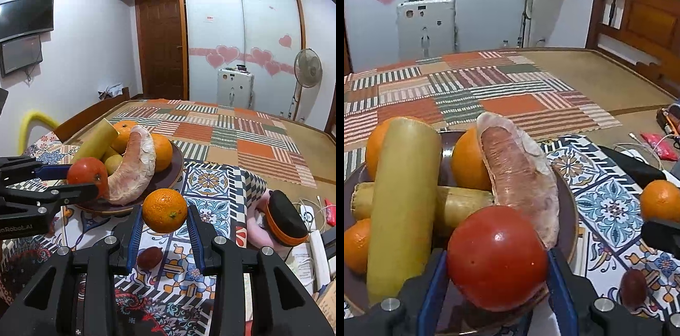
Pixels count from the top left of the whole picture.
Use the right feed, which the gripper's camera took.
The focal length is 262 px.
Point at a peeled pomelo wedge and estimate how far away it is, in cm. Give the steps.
Location: (523, 186)
Opposite edges: (492, 187), (552, 170)
Size in the image = √((552 − 492)² + (187 − 170)²) = 62 px
Real size ≈ 4.1 cm
Distance = focal length × real size / size in the image = 262 × 4.1 / 62 = 17.3 cm
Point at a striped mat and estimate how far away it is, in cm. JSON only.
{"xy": [413, 106], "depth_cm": 73.4}
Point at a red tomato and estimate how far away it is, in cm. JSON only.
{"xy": [497, 256], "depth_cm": 10.2}
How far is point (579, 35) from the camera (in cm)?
151.5
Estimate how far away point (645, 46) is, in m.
1.074
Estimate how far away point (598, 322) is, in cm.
7.0
